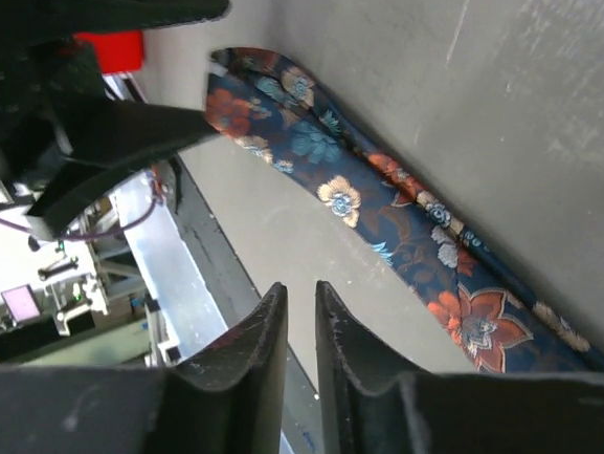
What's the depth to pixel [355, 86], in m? About 0.187 metres
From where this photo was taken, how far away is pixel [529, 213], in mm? About 133 millimetres
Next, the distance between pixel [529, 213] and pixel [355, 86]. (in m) About 0.095 metres
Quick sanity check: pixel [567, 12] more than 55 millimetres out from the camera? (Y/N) Y
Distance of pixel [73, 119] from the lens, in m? About 0.224 metres
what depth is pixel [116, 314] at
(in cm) About 450.2 centimetres
